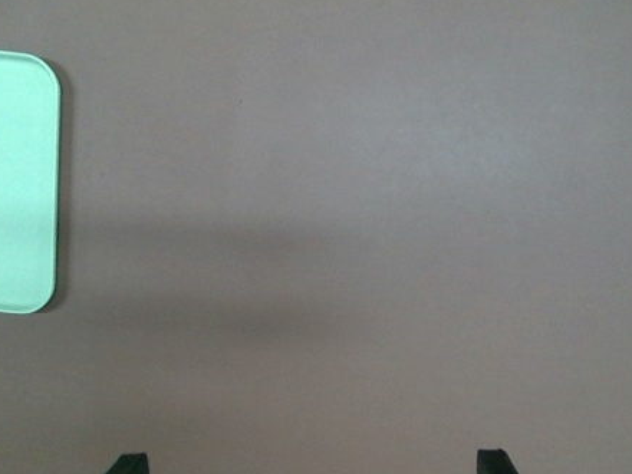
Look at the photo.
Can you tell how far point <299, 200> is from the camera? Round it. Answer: It's roughly 23 inches from the lens.
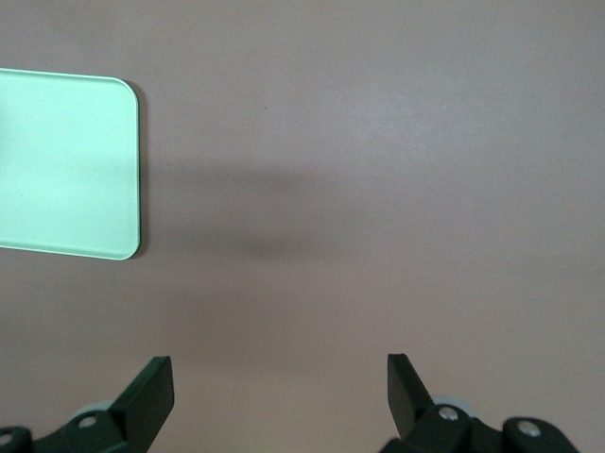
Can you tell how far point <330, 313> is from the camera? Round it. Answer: It's roughly 22 inches from the lens.
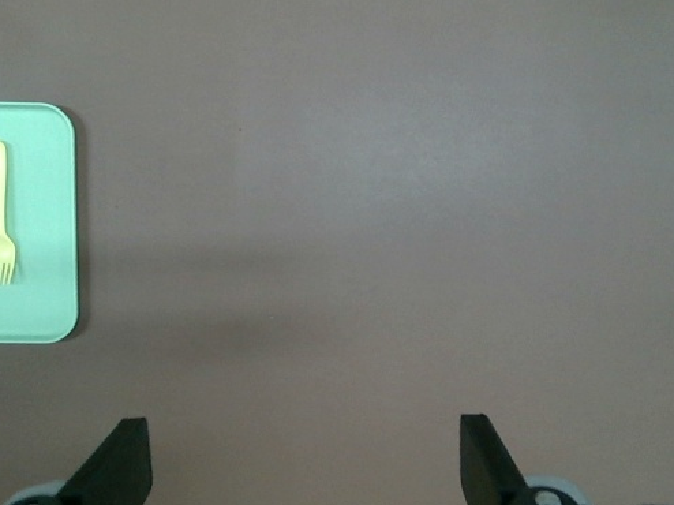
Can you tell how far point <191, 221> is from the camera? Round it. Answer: It's roughly 23 inches from the lens.
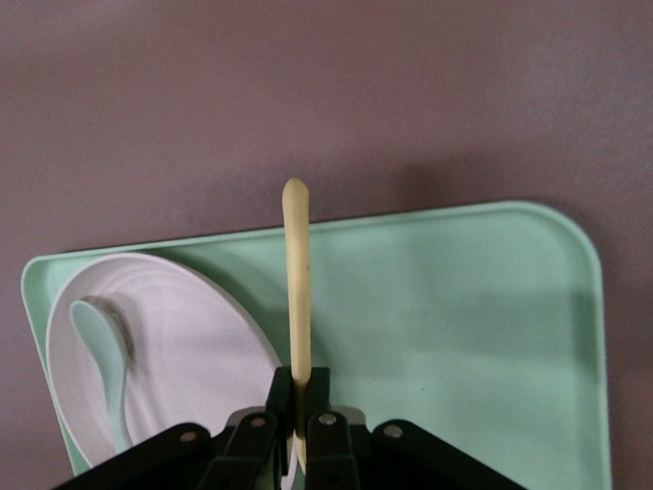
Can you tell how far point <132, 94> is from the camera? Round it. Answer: It's roughly 9 inches from the lens.
